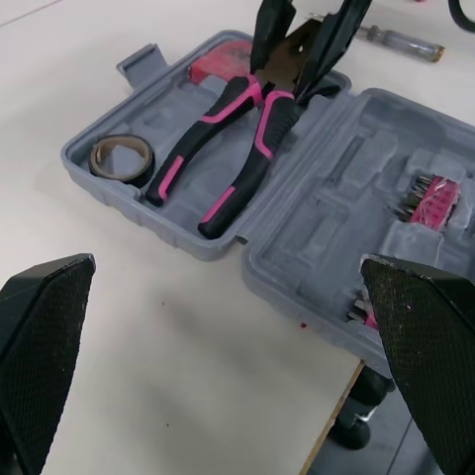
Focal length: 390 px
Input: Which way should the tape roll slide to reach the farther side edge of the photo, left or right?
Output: right
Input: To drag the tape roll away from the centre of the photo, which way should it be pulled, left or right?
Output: left
